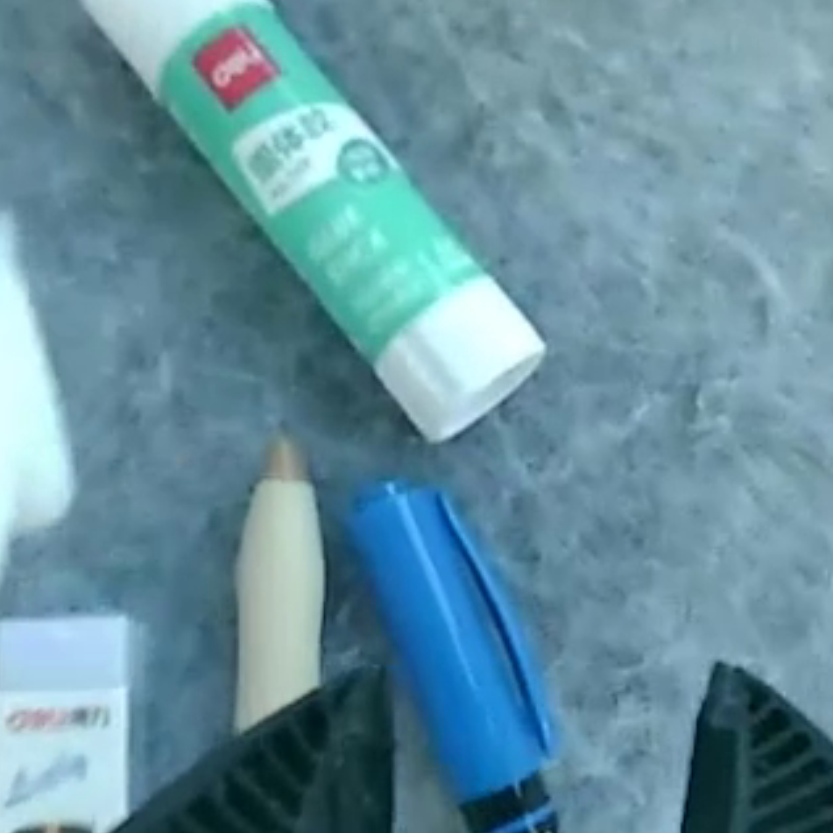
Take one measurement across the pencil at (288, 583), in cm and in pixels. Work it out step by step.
Physical size ≈ 1.1 cm
Endpoints: (237, 583), (324, 583)
Apparent size = 324 - 237 = 87 px
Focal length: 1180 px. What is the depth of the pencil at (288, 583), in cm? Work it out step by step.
Depth = focal length * physical size / apparent size = 1180 * 1.1 / 87 = 14.9 cm
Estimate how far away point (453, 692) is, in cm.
15.3
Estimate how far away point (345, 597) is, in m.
0.162
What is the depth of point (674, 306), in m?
0.174
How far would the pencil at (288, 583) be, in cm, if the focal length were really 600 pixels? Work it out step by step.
Depth = focal length * physical size / apparent size = 600 * 1.1 / 87 = 7.6 cm
